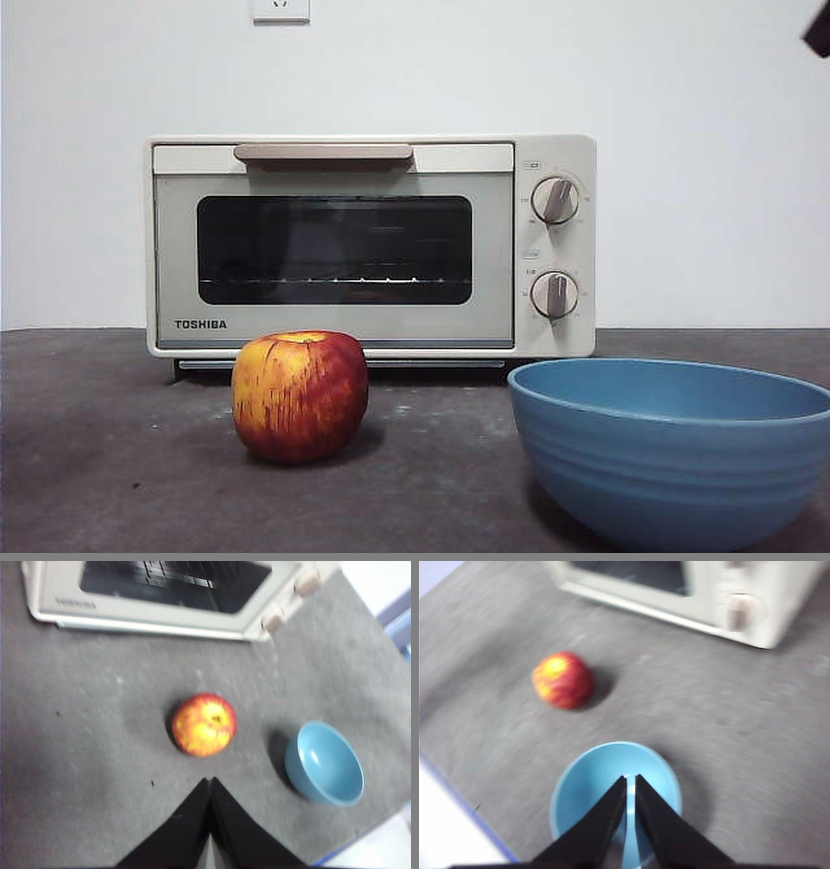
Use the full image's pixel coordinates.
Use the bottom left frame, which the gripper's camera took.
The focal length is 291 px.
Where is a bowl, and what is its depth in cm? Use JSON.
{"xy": [324, 763], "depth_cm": 45.9}
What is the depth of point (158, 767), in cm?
33.5
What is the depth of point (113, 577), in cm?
30.8
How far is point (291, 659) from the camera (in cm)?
59.3
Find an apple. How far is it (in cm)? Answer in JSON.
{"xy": [204, 724], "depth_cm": 31.6}
